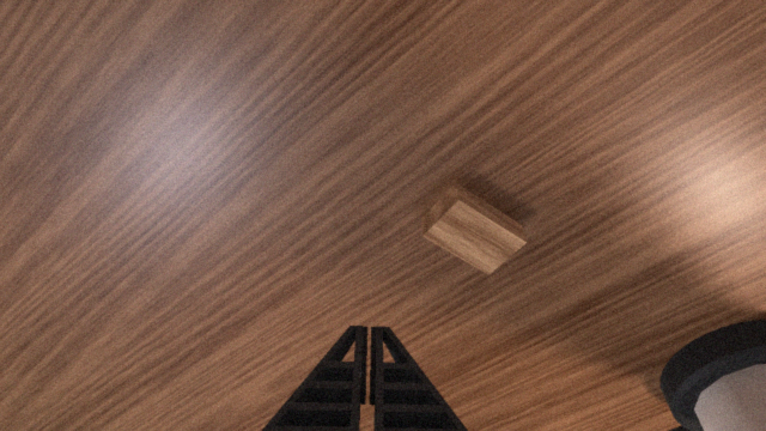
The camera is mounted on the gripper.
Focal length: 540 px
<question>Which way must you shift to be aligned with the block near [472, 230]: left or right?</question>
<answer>Right</answer>
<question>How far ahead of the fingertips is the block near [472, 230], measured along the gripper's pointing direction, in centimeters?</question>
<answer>Approximately 9.4 centimeters</answer>
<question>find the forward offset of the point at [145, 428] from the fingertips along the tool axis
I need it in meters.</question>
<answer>Approximately 0.105 meters</answer>
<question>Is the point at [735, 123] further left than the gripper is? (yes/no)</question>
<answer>No</answer>
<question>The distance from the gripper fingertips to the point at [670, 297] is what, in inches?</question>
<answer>Approximately 8.4 inches</answer>
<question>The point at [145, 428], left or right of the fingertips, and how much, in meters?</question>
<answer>Left: 0.161 meters</answer>
